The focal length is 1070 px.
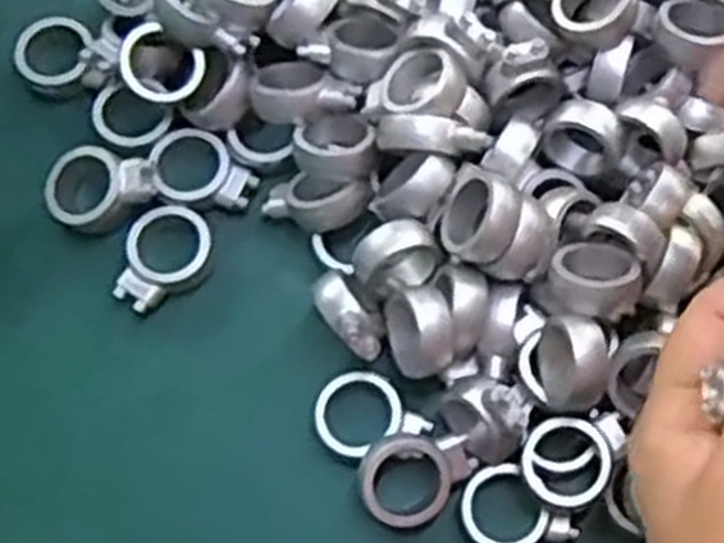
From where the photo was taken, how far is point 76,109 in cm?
36.7

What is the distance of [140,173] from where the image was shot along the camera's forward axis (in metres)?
0.345

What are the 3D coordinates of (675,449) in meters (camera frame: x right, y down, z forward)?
(0.075, 0.042, 0.246)

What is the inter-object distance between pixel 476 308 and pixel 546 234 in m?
0.030

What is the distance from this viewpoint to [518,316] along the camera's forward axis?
12.31 inches

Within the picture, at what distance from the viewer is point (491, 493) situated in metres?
0.309

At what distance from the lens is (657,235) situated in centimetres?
30.0

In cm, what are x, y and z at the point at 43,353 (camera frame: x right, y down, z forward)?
(-9.5, 2.5, 34.2)

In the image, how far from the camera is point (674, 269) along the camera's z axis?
0.304 metres

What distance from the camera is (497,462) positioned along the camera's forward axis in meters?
0.309

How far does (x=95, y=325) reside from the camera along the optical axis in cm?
34.4

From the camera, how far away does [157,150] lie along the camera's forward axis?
352mm

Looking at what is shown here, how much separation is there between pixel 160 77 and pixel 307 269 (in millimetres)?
81

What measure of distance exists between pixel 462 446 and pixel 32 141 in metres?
0.172

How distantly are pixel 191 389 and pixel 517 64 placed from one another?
14.1 centimetres

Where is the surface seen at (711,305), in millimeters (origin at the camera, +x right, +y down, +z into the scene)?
(86, 8, 254)

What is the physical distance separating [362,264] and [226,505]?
0.082 meters

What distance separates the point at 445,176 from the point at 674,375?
98 millimetres
